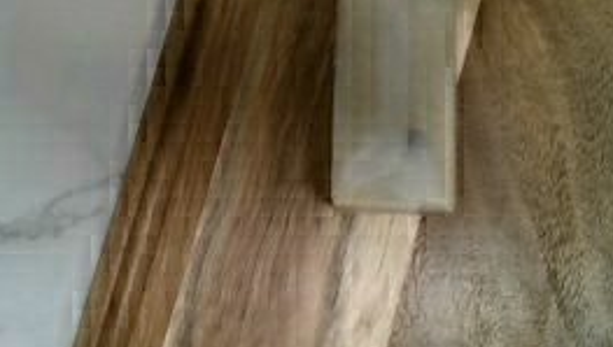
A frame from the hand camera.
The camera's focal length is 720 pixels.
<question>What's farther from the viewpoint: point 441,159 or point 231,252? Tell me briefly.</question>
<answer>Of the two, point 441,159 and point 231,252, the farther is point 231,252.</answer>
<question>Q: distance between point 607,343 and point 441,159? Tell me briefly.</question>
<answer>Going straight from point 607,343 to point 441,159 covers 7.7 cm.</answer>
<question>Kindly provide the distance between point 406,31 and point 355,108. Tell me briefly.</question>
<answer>A straight line from point 406,31 to point 355,108 would be 2.3 cm long.</answer>
